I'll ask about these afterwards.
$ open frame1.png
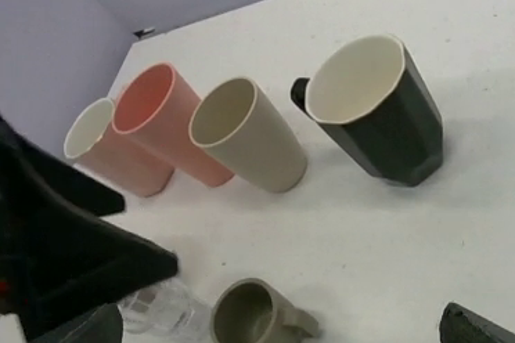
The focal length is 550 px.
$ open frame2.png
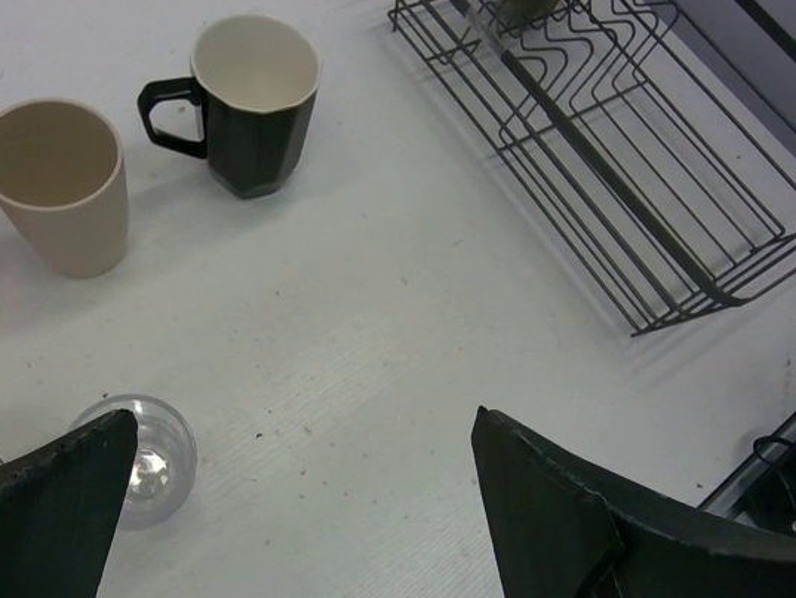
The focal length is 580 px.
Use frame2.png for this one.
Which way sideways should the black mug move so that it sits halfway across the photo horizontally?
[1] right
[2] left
[1] right
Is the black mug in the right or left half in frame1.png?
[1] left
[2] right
[2] right
